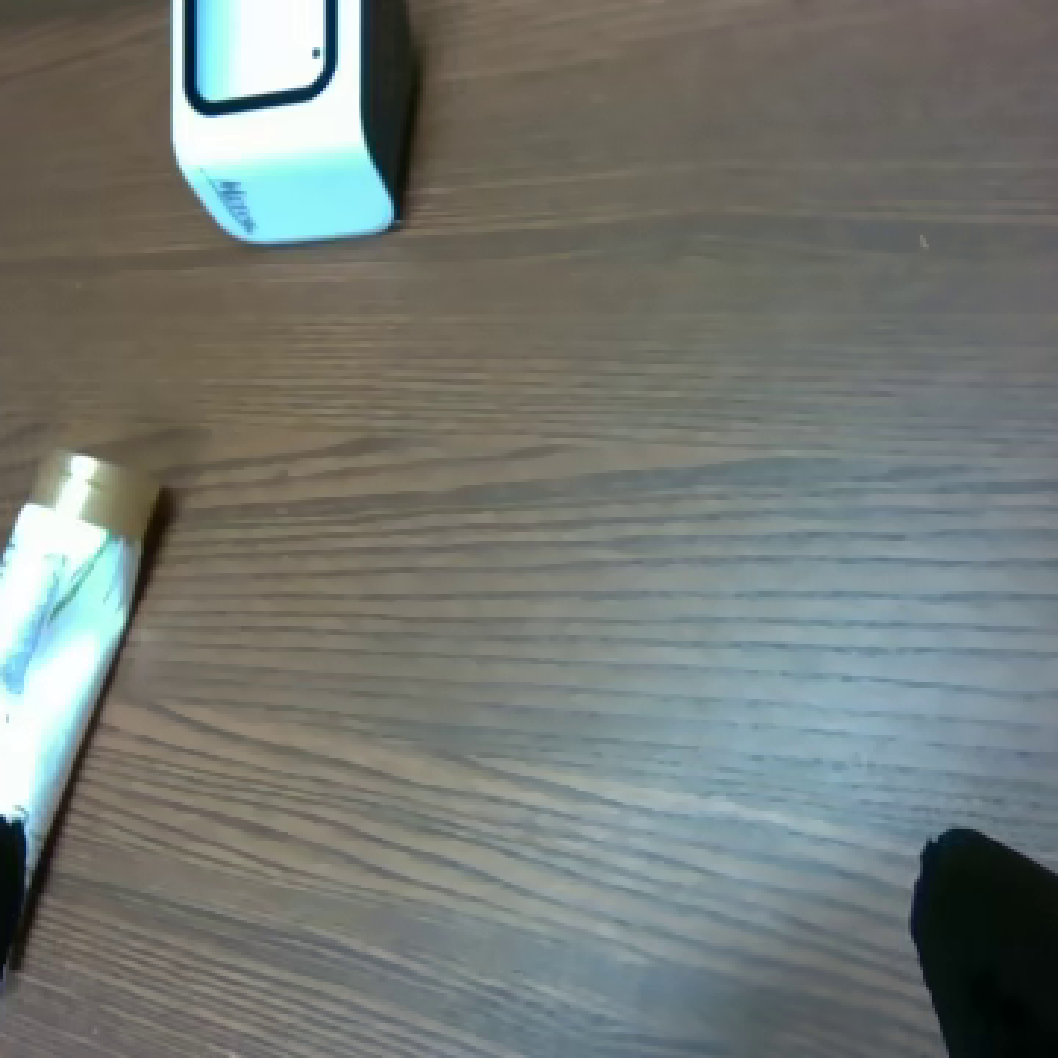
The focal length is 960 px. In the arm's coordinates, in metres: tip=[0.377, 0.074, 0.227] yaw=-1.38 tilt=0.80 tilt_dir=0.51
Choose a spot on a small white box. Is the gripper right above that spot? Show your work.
Small white box: pixel (295, 69)
Spot straight below the gripper: (693, 851)
Offset right in the image ≈ -0.132 m
Offset up in the image ≈ 0.295 m
Image right, in the arm's axes = (cos(yaw), sin(yaw)) = (cos(-1.38), sin(-1.38)) = (0.190, -0.982)
Image up, in the arm's axes = (-sin(yaw), cos(yaw)) = (0.982, 0.190)
Move = offset right × image right + offset up × image up = -0.132 × (0.190, -0.982) + 0.295 × (0.982, 0.190) = (0.265, 0.186) m
Target = tip + move = (0.377, 0.074) + (0.265, 0.186) = (0.642, 0.260) m
Length of the move = √(0.265² + 0.186²) = 0.324 m
Lined up (within 0.02 m)? 0.324 ≥ 0.02, so no
